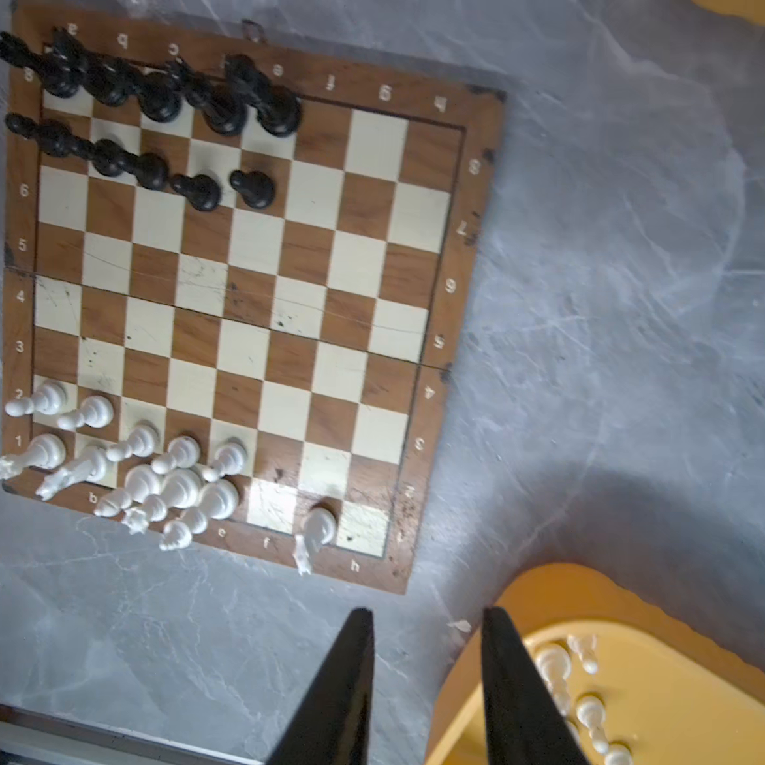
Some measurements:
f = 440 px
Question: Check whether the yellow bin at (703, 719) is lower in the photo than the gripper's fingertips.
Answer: Yes

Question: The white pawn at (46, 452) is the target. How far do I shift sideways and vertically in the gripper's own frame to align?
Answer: Left by 20.1 centimeters, down by 5.2 centimeters

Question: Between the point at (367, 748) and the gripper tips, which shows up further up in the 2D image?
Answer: The gripper tips

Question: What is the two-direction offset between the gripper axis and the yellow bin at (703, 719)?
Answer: Right by 15.9 centimeters, down by 18.4 centimeters

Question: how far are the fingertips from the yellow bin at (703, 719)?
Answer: About 25.5 centimeters

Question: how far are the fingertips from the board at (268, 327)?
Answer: About 16.7 centimeters

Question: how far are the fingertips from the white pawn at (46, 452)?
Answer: About 24.8 centimeters

